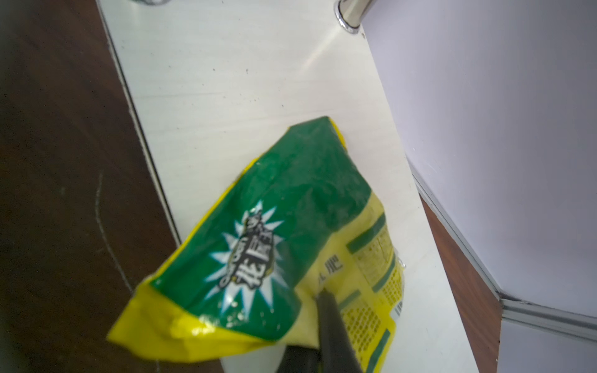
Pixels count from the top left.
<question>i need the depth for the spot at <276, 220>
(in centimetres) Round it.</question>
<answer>9 cm</answer>
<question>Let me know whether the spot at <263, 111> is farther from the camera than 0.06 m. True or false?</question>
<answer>true</answer>
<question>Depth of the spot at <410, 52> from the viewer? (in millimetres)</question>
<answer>238 mm</answer>
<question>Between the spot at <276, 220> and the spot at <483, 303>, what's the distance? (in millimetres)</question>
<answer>485 mm</answer>
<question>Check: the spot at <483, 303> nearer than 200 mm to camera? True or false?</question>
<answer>false</answer>
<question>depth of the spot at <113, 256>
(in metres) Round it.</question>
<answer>0.13 m</answer>
